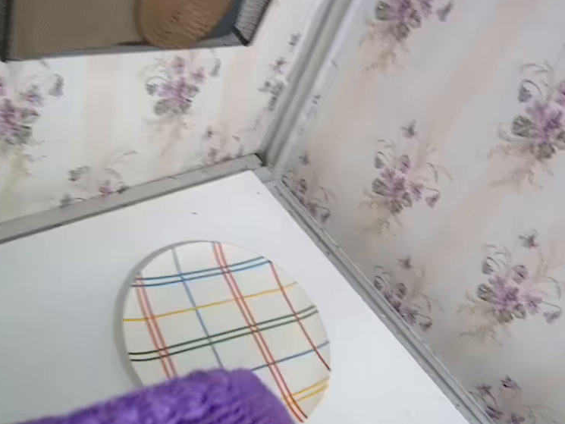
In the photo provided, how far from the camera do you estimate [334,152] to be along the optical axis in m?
0.844

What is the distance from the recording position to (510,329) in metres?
0.708

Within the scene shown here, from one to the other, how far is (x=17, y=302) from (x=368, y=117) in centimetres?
53.1

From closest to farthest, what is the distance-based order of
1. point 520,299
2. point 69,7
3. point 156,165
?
1. point 69,7
2. point 520,299
3. point 156,165

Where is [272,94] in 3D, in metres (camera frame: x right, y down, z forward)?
(-0.017, -0.169, 0.837)

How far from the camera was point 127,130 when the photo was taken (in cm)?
67.0

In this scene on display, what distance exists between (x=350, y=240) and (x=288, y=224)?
0.132 m

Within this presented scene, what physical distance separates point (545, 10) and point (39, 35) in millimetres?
530

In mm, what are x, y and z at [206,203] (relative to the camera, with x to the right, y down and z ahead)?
(-111, -8, 742)

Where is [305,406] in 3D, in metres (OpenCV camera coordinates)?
(0.026, 0.211, 0.566)

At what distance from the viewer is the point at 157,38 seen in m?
0.485

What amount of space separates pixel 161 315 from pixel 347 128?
41.2 cm

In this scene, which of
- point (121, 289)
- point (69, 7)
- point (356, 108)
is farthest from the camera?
point (356, 108)

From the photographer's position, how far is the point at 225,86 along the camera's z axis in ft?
2.454

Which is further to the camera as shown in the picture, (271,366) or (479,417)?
(479,417)

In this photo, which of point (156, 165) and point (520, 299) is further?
point (156, 165)

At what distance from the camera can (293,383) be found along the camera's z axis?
0.583 m

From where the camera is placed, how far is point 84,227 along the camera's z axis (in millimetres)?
628

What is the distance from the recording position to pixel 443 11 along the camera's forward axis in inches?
27.02

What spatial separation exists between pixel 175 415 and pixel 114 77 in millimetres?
595

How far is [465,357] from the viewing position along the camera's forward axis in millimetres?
760

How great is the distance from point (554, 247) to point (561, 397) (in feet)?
0.650

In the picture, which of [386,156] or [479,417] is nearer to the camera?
[479,417]
